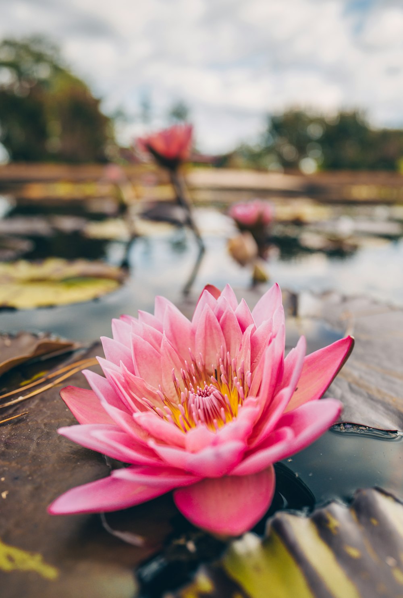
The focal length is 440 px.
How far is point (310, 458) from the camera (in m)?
0.188
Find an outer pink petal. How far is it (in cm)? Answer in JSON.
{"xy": [105, 496], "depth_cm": 14.9}
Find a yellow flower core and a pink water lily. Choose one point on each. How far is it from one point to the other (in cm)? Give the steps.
Yellow flower core: at (206, 393), depth ≈ 18.3 cm
Pink water lily: at (200, 409), depth ≈ 16.9 cm
Gap in the image plane ≈ 0.4 cm
Depth gap = 18.3 - 16.9 = 1.4 cm
Distance = √(gap in the image plane² + depth gap²) = √(0.4² + 1.4²) = 1.5 cm
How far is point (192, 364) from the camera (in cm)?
19.9
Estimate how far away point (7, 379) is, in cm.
24.8
